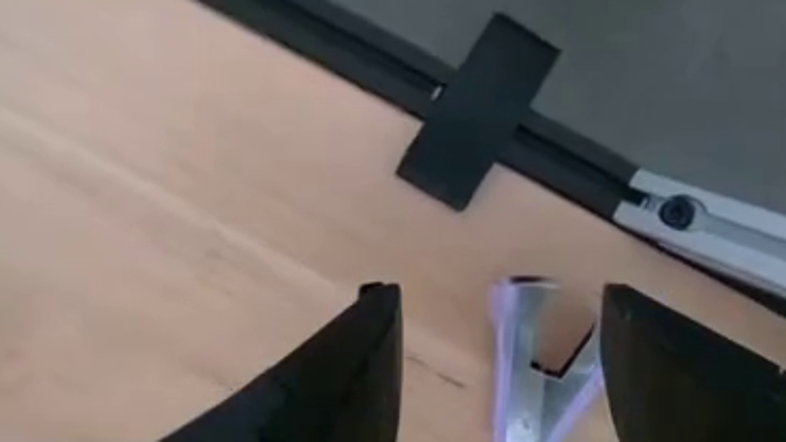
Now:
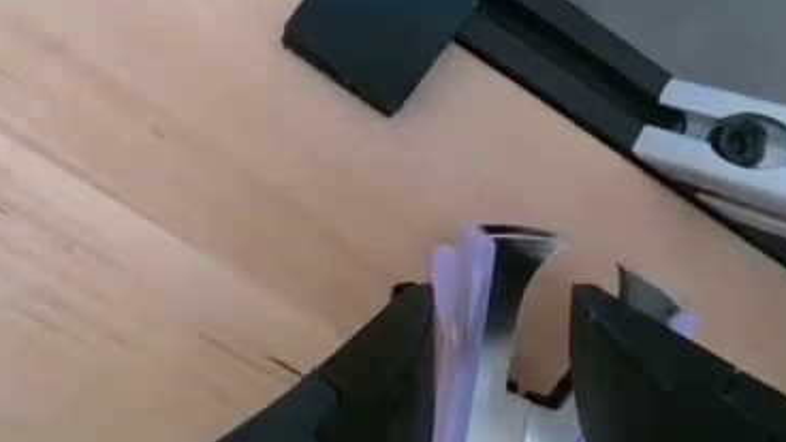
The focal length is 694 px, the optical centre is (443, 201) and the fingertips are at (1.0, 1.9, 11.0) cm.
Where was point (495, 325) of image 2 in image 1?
[521, 332]
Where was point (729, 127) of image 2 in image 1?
[670, 204]
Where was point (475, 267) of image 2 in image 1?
[509, 302]
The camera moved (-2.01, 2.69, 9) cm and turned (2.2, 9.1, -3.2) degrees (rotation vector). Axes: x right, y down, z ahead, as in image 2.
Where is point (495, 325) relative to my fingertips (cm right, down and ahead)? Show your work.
Match in image 1: (521, 332)
Lens distortion: small
Corrected for the turn = (521, 332) rotated by (-2.2, -9.1, 3.2) degrees = (402, 360)
Disparity in x = 402 - 495 = -93 px
Pixels from centre = 402 - 443 = -41 px
Depth = (focal length · move right - pixels from centre · move ahead) / disparity = (694 · (-2.01) - (-41) · 9) / (-93) = (-1394.94 - (-369)) / (-93) = -1025.94 / (-93) = 11.0 cm
Right of the camera = (x - centre x) · depth / focal length = (495 - 443) · 11.0 / 694 = 0.8 cm
Down from the camera = (y - centre y) · depth / focal length = (325 - 201) · 11.0 / 694 = 2.0 cm
Offset = (right, down, depth) - fingertips = (0.8, 2.0, 11.0) - (1.0, 1.9, 11.0) = (-0.2, 0.1, 0.0) cm
Is that point where the fingertips would close? yes
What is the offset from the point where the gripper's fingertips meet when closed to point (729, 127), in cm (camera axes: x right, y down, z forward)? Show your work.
Match in image 1: (670, 204)
Lens distortion: small
Corrected for the turn = (670, 204) rotated by (-2.2, -9.1, 3.2) degrees = (552, 239)
Disparity in x = 552 - 729 = -177 px
Pixels from centre = 552 - 443 = 109 px
Depth = (focal length · move right - pixels from centre · move ahead) / disparity = (694 · (-2.01) - 109 · 9) / (-177) = (-1394.94 - 981) / (-177) = -2375.94 / (-177) = 13.4 cm
Right of the camera = (x - centre x) · depth / focal length = (729 - 443) · 13.4 / 694 = 5.5 cm
Down from the camera = (y - centre y) · depth / focal length = (127 - 201) · 13.4 / 694 = -1.4 cm
Offset = (right, down, depth) - fingertips = (5.5, -1.4, 13.4) - (1.0, 1.9, 11.0) = (4.5, -3.3, 2.4) cm
Is that point where the fingertips would close? no
